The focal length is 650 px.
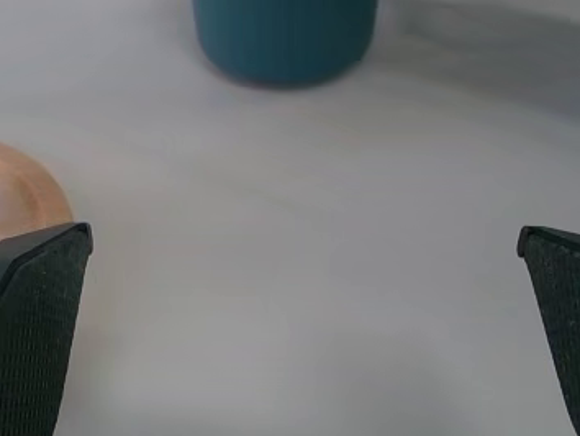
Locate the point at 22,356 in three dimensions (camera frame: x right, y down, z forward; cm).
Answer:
(-3.1, 1.6, 7.5)

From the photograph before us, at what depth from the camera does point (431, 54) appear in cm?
27.3

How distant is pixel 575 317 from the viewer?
3.53 inches

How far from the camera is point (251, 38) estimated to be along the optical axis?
9.30 inches

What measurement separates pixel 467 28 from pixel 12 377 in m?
0.264

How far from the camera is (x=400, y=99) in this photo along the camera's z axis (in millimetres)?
250

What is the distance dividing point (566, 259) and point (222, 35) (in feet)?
0.587

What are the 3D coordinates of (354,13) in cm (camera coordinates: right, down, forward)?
(2.4, -7.6, 23.9)

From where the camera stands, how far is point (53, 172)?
0.218m

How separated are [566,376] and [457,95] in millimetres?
176

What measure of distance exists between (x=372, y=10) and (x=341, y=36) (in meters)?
0.020

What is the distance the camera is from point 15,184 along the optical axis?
0.197m

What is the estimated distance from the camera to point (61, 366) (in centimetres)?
9.0

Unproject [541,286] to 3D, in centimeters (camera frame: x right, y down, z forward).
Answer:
(3.8, 1.0, 10.1)

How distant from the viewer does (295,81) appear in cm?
24.8

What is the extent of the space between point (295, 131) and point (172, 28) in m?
0.096

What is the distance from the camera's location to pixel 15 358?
7.3 centimetres
